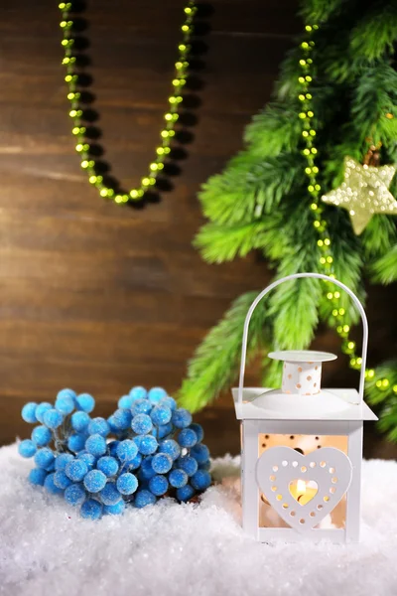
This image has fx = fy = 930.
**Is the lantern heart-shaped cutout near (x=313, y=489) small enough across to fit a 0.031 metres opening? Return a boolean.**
False

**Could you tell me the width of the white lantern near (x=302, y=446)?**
Around 0.081 metres

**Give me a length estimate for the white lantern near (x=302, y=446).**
Around 0.180 metres

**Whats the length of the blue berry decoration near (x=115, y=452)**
Around 0.139 metres

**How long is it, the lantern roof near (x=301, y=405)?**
Around 0.095 metres

